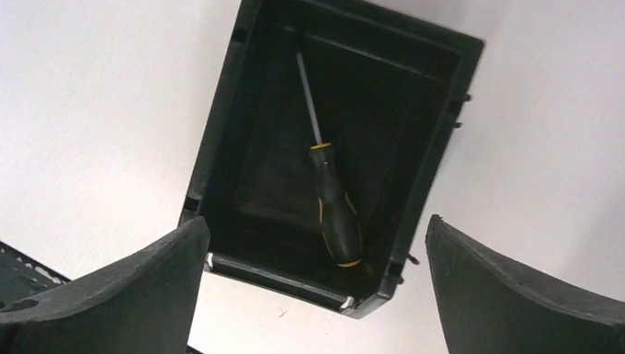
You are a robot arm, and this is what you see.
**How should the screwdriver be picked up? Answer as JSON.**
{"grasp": "around the thick handle", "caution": "avoid bumping the bin walls and keep the tip pointed away from people"}

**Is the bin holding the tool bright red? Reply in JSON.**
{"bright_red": false, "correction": "The bin is black."}

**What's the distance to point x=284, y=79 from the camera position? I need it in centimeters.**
26.5 centimeters

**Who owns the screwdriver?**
I can't tell from the photo who owns it.

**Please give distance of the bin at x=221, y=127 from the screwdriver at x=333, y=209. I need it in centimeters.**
8.7 centimeters

